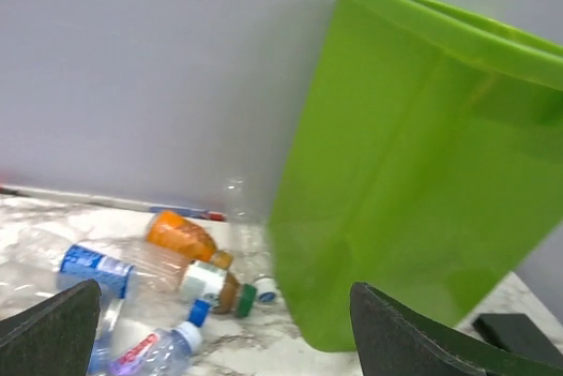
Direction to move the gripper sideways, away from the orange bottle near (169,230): right.
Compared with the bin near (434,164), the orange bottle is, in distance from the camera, farther.
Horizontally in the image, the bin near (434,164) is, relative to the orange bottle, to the right.
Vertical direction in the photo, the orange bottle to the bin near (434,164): up.
